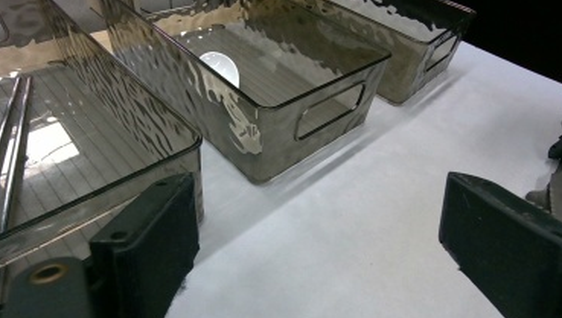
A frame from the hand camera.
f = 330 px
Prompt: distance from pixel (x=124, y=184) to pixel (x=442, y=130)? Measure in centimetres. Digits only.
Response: 31.6

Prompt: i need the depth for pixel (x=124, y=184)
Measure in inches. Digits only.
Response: 6.3

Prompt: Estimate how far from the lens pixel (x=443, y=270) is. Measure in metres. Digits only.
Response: 0.229

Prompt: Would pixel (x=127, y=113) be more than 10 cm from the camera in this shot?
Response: yep

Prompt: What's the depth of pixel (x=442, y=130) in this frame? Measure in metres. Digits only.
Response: 0.349

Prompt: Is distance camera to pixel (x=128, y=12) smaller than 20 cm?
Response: nope

